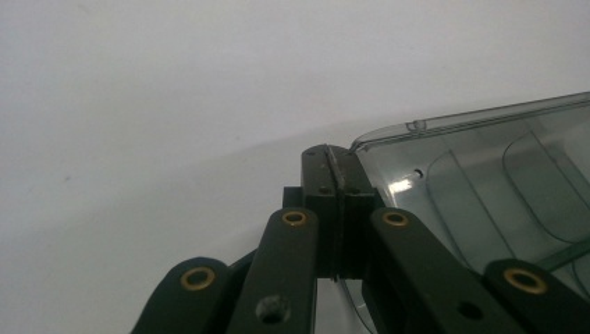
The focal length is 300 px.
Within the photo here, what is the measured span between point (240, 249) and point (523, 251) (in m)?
0.151

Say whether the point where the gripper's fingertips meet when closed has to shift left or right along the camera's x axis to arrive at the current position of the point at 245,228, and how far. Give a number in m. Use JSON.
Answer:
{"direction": "left", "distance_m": 0.030}

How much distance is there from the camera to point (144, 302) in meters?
0.104

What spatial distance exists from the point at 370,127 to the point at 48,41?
168 mm

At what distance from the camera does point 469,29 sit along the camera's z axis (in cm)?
24.8

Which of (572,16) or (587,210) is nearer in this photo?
(587,210)

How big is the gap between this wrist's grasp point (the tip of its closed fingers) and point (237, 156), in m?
0.047

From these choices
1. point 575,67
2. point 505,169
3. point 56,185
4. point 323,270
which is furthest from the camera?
point 575,67

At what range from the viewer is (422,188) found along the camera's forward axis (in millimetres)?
162

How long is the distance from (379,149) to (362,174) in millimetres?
81

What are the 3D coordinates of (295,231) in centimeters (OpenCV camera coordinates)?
(0.0, 1.5, 7.0)

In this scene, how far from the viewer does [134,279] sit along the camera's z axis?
0.107m

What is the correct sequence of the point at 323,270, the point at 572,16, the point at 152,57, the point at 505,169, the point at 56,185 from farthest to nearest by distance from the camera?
the point at 572,16, the point at 505,169, the point at 152,57, the point at 56,185, the point at 323,270

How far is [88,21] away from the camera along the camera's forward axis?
0.155 metres

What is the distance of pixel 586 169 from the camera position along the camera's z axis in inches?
7.89

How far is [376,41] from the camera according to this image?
0.209 m

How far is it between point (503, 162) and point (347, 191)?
0.500 ft

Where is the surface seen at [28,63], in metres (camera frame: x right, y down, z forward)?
(-0.121, -0.047, 0.136)

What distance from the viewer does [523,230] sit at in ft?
0.545

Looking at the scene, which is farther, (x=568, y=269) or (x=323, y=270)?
(x=568, y=269)

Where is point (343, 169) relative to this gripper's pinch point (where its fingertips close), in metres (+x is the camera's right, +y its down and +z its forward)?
(0.005, -0.001, -0.018)

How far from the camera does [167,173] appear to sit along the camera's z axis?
12.8cm

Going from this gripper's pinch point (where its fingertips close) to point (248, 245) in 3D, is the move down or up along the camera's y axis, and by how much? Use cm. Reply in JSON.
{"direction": "down", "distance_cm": 3.0}

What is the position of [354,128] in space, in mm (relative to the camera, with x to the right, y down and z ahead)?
(32, -21, 166)

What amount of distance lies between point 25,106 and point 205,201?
8.6 centimetres

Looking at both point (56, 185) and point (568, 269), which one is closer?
point (56, 185)

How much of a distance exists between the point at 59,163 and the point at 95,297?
55mm
